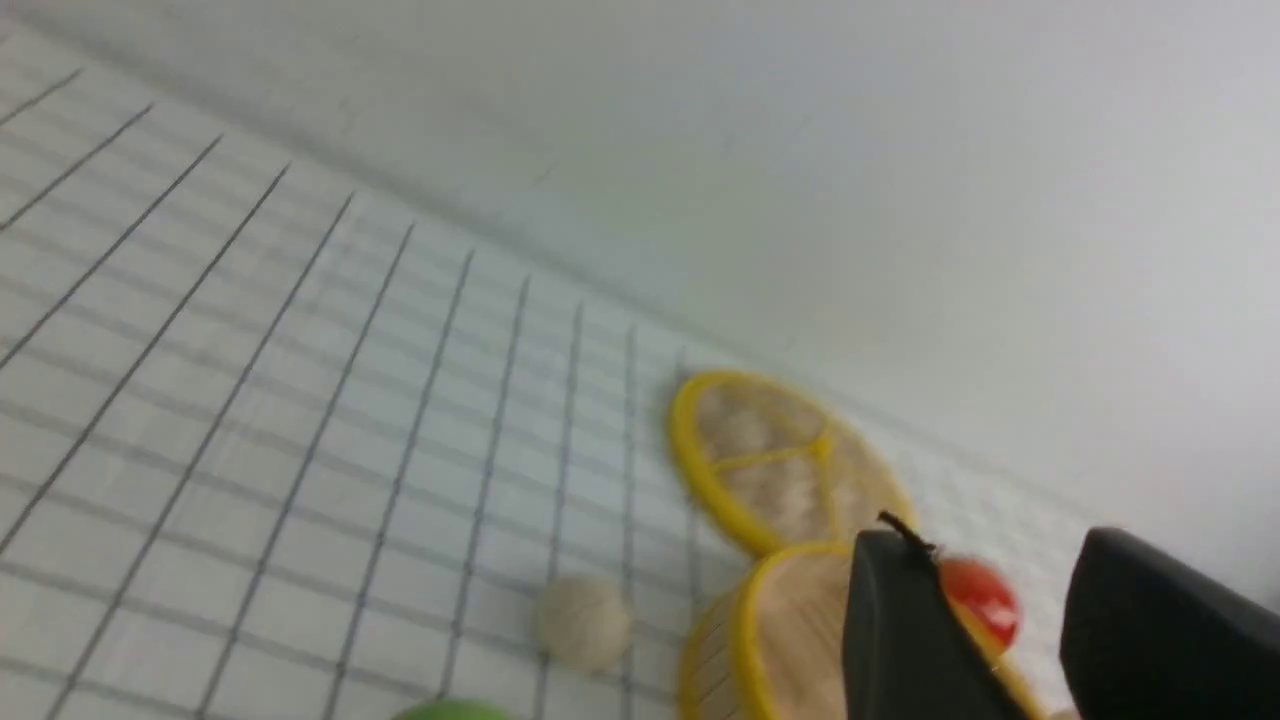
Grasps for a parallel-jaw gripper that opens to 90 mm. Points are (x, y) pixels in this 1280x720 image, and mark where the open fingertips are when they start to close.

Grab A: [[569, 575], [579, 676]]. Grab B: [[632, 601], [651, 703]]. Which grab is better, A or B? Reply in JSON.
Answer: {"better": "A", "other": "slips"}

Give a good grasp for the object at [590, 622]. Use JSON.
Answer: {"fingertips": [[579, 570], [589, 689]]}

